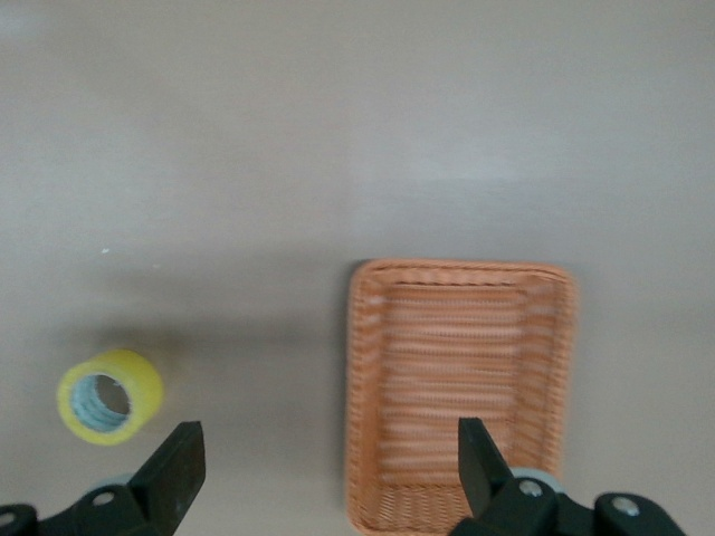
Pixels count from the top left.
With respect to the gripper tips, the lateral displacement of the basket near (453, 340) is 5.1 in to the right.
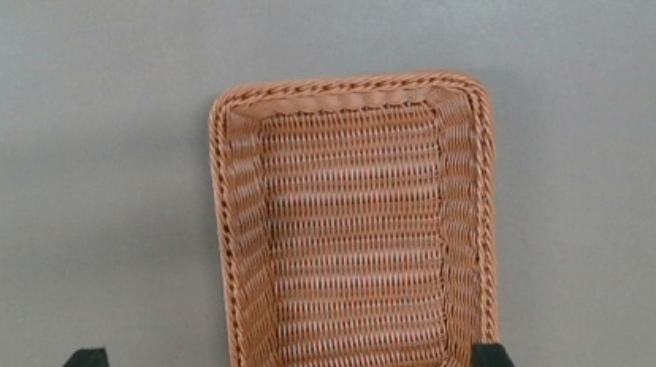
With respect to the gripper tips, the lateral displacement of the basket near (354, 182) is 1.4 in to the right.
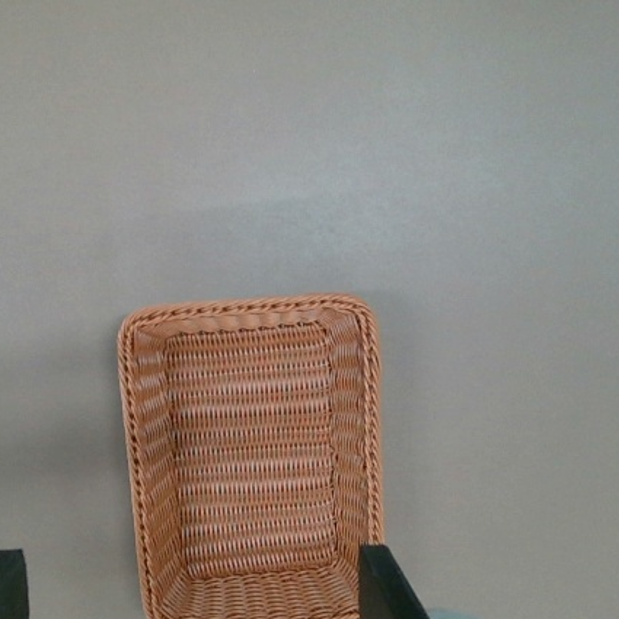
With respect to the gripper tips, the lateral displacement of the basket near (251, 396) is 1.4 in to the right.
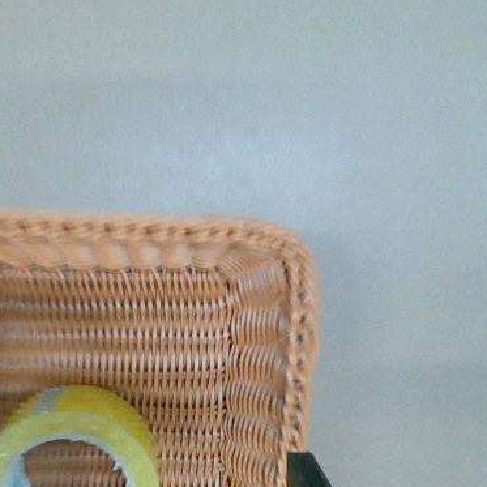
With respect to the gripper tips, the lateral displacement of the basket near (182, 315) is 0.8 in to the right.
